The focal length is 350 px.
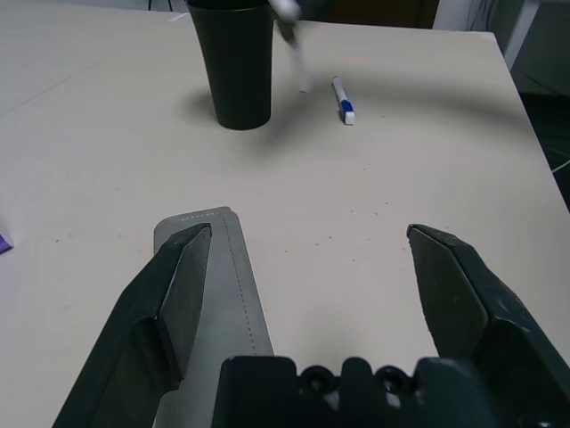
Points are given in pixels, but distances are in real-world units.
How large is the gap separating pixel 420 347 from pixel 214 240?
136 millimetres

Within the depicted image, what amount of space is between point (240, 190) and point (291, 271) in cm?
9.6

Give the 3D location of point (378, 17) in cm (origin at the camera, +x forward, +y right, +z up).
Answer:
(165.8, 44.1, 94.1)

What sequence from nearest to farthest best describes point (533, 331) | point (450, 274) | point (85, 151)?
point (533, 331)
point (450, 274)
point (85, 151)

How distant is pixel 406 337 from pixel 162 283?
0.157 meters

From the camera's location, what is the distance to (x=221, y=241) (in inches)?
8.72

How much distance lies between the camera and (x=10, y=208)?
28.5 cm

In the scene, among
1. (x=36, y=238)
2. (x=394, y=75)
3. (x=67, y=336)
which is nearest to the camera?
(x=67, y=336)

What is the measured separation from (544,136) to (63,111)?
2.106m

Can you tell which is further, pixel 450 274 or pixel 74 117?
pixel 74 117

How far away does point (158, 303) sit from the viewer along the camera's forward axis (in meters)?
0.081

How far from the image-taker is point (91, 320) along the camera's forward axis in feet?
0.687

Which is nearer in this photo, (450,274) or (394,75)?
(450,274)

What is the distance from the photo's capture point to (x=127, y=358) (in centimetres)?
7.1

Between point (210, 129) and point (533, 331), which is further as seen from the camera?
point (210, 129)

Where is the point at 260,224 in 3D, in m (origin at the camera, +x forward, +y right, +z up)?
(0.267, -0.019, -0.007)

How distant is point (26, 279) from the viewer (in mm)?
233

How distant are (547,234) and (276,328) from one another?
207mm

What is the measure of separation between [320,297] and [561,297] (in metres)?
0.148

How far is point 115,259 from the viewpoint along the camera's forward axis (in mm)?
244

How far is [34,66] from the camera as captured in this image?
0.509 m

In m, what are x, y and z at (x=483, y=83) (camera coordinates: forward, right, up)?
(0.438, 0.249, 0.166)

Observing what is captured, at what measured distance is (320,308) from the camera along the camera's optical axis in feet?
0.697
